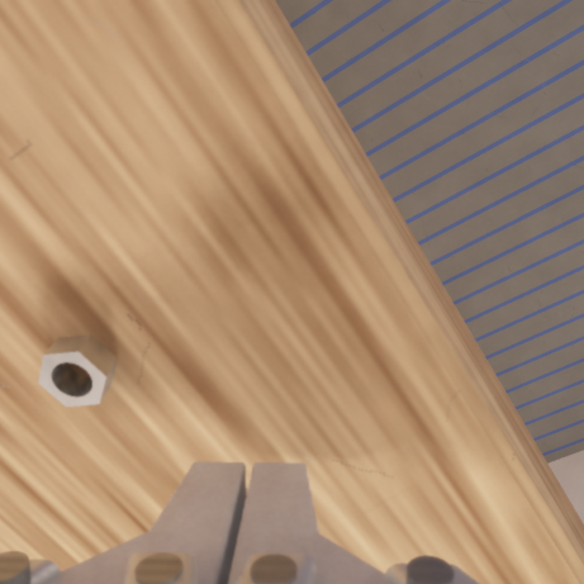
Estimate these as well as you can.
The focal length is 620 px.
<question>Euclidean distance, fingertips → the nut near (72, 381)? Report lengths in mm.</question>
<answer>35 millimeters</answer>
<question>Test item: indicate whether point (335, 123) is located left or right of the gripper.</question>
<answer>right</answer>
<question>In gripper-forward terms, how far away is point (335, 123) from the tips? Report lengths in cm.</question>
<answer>2.0 centimeters</answer>
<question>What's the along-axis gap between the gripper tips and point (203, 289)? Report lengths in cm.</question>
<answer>1.0 centimeters</answer>
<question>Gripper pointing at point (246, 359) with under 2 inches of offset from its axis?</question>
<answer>yes</answer>
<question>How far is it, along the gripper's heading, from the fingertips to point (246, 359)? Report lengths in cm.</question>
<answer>1.3 centimeters</answer>
